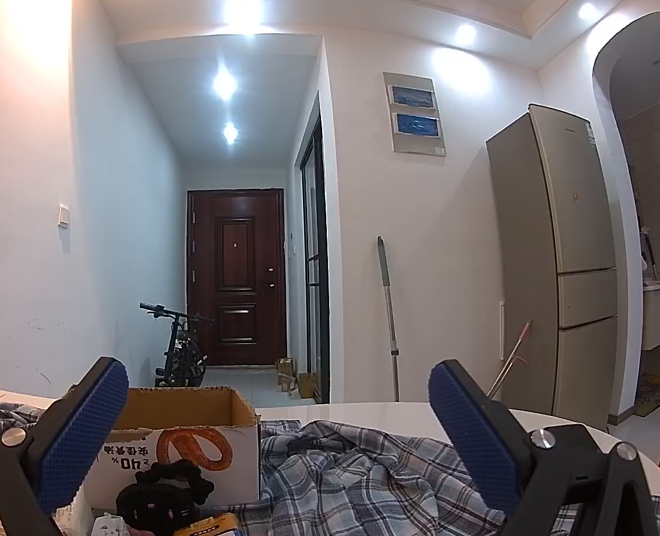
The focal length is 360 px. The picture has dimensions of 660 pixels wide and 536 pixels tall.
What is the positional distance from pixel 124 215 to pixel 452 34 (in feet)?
8.12

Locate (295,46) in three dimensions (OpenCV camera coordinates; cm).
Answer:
(-17.2, -137.0, 191.5)

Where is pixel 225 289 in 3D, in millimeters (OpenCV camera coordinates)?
(-1275, 272, 4243)

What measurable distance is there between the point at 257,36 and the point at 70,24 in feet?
3.58

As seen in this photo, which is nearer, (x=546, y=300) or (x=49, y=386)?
(x=49, y=386)

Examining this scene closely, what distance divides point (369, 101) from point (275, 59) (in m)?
0.78

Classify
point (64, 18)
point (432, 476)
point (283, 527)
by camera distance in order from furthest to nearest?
1. point (64, 18)
2. point (432, 476)
3. point (283, 527)

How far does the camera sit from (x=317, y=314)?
2932 mm

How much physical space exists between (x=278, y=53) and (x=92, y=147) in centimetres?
127.7

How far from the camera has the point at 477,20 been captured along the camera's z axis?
66.71 inches

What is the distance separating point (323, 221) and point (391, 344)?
4.449ft

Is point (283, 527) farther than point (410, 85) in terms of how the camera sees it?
No

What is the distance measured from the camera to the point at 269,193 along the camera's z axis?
14.561 ft

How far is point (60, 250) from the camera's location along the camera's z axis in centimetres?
121.3

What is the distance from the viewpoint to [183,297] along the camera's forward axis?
13.075 ft

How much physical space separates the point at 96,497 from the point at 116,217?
6.771ft

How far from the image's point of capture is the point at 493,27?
1739 mm

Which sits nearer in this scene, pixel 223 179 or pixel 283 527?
pixel 283 527

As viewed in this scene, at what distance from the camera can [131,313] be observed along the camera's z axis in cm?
215.0

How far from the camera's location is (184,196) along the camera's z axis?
4.05m

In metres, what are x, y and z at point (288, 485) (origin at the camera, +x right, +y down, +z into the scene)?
(-0.035, 0.224, 0.319)

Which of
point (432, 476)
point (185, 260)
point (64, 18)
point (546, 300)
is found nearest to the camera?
point (432, 476)

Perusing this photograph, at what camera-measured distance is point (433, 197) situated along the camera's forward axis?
1.85 meters
